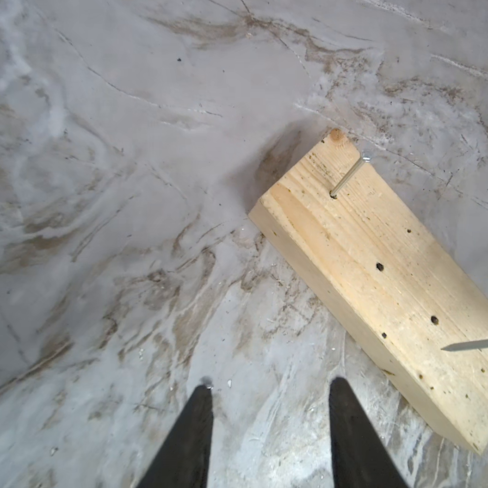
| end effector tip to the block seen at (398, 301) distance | 13.3cm |
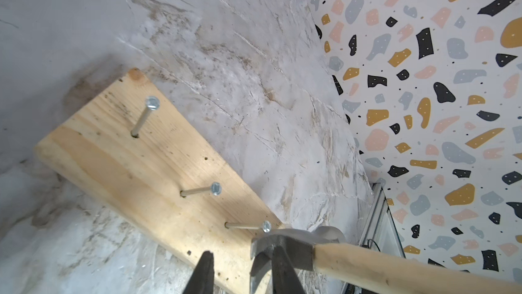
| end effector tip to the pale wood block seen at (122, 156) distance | 9.2cm |
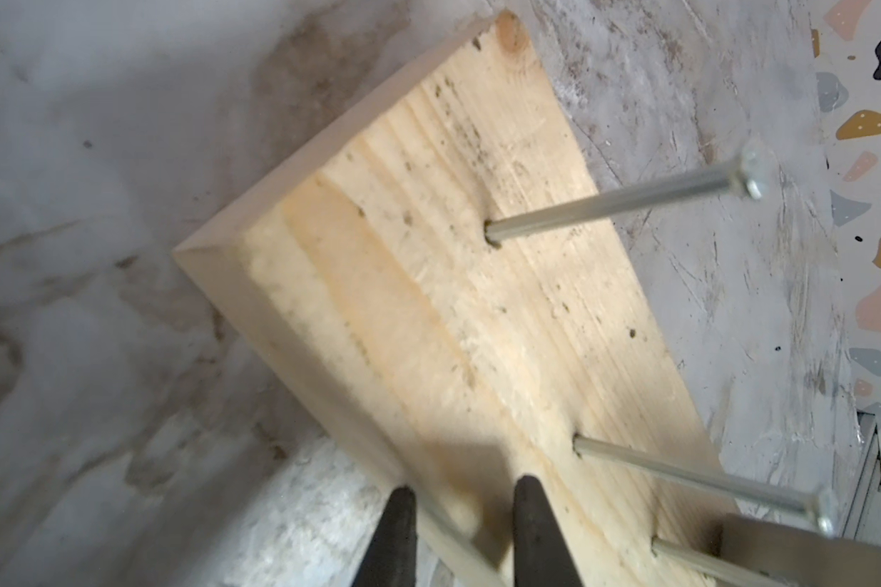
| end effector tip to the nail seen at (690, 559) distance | 8.3cm |
